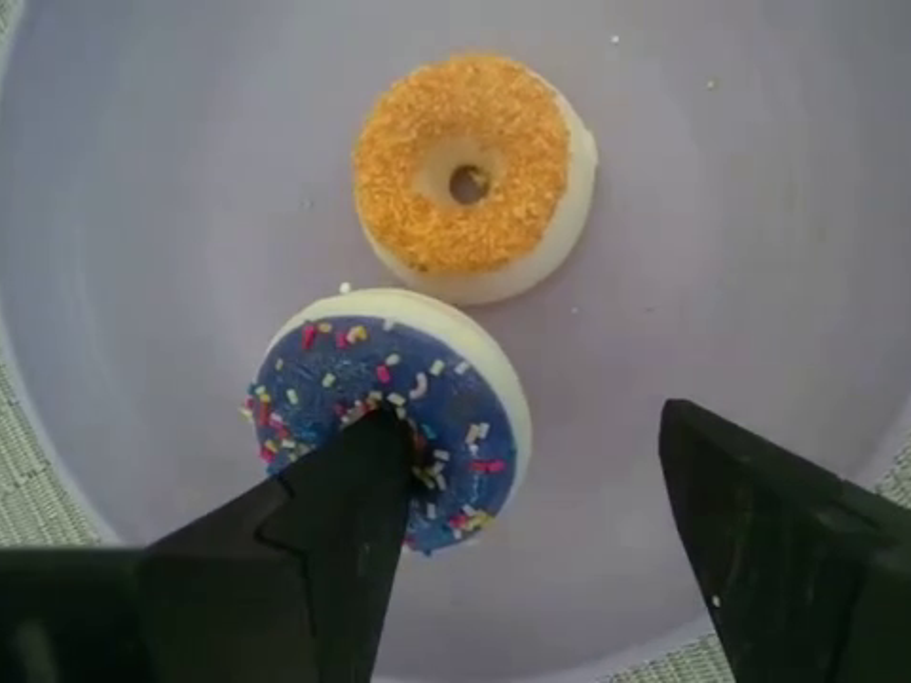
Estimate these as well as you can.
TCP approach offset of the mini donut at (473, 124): 29mm
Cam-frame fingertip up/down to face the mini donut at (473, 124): Up
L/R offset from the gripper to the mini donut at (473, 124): 12mm to the left
